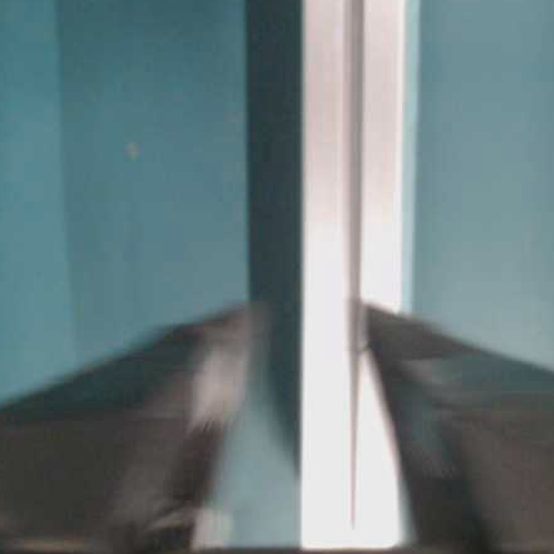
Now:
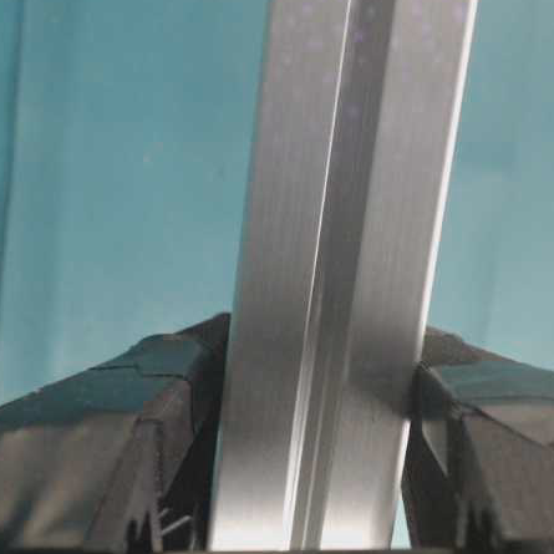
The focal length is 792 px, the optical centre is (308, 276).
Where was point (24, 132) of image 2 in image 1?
out of view
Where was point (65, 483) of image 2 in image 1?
moved
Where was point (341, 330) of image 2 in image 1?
moved
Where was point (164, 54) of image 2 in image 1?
out of view
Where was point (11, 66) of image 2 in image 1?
out of view
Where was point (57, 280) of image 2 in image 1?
out of view
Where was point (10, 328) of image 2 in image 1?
out of view
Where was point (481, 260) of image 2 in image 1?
out of view
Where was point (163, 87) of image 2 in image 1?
out of view
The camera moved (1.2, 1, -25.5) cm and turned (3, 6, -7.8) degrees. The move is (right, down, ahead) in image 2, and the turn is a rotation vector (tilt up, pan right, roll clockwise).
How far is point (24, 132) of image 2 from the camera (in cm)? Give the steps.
Match in image 1: out of view, so can't triangulate
Estimated depth ≈ 43.6 cm
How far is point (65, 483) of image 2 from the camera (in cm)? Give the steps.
Match in image 1: it moved, so can't triangulate
Estimated depth ≈ 7.1 cm
